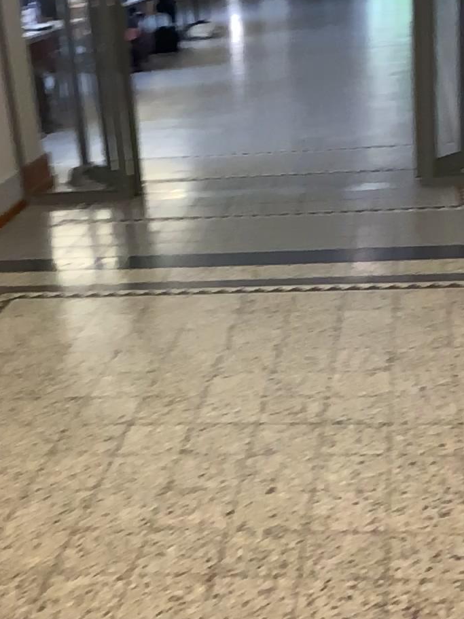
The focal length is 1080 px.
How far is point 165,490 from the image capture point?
298cm

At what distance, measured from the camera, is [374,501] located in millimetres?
2839

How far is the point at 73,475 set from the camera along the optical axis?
10.2 feet

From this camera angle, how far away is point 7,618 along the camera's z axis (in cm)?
248

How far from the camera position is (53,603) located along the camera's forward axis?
252 centimetres

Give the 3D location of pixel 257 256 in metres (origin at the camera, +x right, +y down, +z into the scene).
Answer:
(0.11, -0.24, 4.86)

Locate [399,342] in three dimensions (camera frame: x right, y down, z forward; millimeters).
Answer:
(590, 118, 3813)

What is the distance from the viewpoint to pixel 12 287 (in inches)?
187

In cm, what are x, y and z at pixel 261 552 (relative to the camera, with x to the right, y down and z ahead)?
(7, 59, 266)

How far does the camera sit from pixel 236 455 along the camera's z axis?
3137mm

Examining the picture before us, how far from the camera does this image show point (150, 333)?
4.11m

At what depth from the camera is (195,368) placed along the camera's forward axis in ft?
12.3
